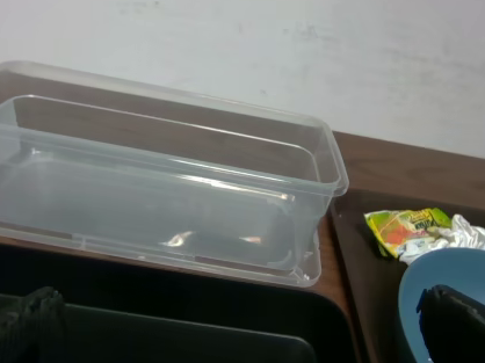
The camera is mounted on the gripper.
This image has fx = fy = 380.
Input: which way does the white tissue at pixel (x=464, y=236) need to move to get to the black tray at pixel (x=165, y=325)? left or right?
Output: Left
Input: For moving the black tray at pixel (x=165, y=325) to the white tissue at pixel (x=464, y=236), state the direction in the image: up or down.
Output: Up
Input: Determine whether a 21 in forward translation of the gripper leaves the fingertips short of the point level with the white tissue at pixel (x=464, y=236).
Output: No
